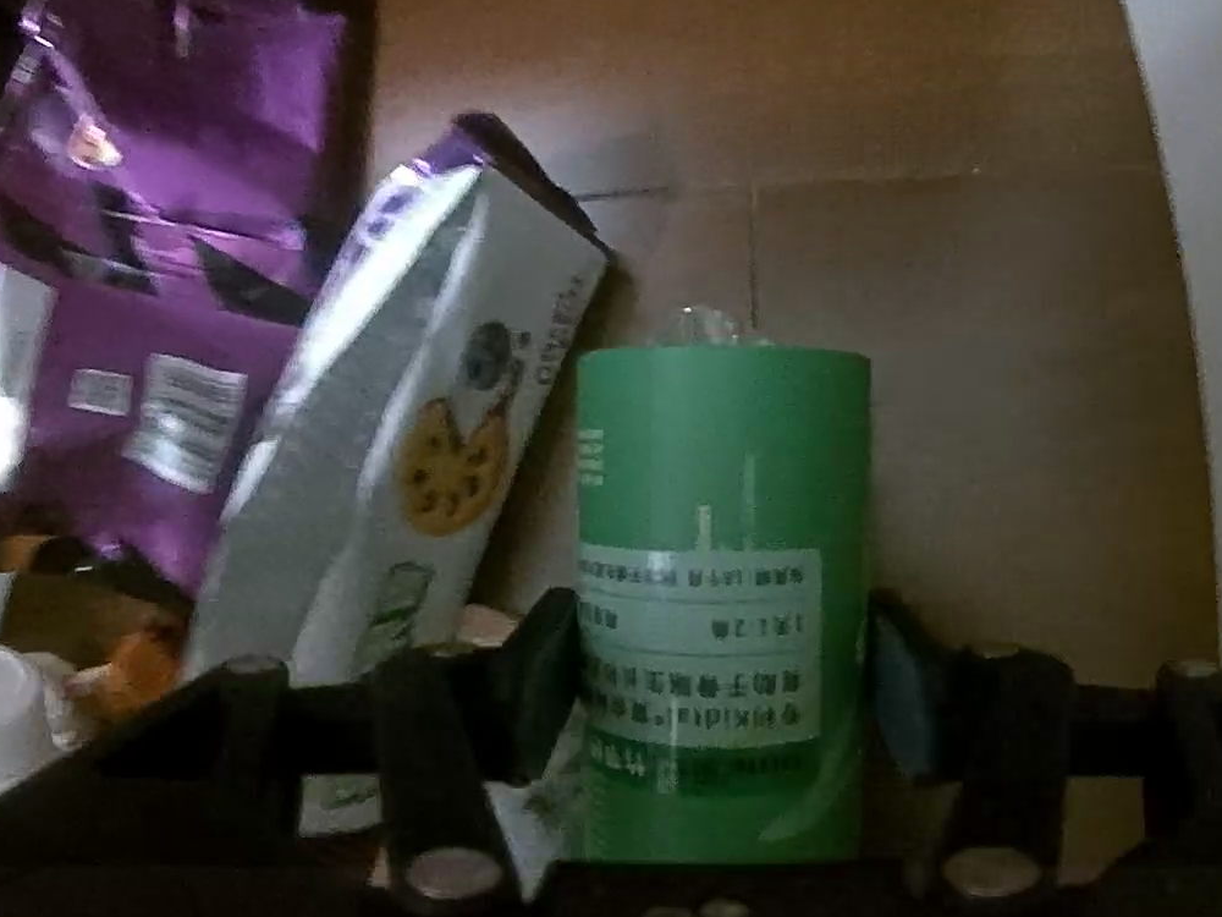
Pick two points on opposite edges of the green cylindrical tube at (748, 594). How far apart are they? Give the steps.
Actual span ≈ 4.0 cm
Opposite edges: (576, 592), (868, 597)
Span in pixels = √((868 − 576)² + (597 − 592)²) = 292 px
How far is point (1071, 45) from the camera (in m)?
0.250
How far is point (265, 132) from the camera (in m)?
0.256
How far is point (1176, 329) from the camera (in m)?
0.230
